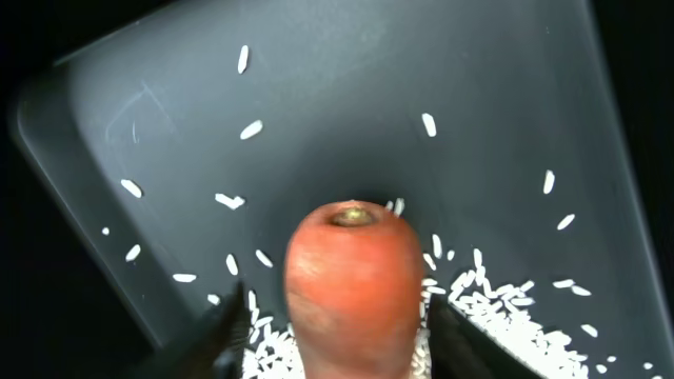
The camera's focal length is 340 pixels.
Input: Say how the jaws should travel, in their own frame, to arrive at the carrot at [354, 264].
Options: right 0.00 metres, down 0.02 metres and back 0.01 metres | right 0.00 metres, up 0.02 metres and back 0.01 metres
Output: right 0.00 metres, up 0.02 metres and back 0.01 metres
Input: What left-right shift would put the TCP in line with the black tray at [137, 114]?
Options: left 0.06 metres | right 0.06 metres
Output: left 0.06 metres
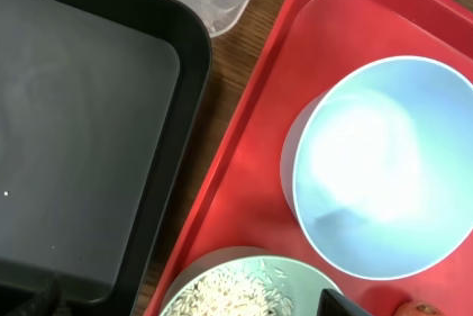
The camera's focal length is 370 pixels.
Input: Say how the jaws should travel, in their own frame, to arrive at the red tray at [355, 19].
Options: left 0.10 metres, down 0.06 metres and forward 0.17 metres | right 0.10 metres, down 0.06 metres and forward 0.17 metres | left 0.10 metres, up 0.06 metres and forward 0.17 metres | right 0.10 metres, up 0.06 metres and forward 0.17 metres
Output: right 0.10 metres, up 0.06 metres and forward 0.17 metres
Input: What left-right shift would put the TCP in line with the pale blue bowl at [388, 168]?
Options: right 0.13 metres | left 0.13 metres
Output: right 0.13 metres
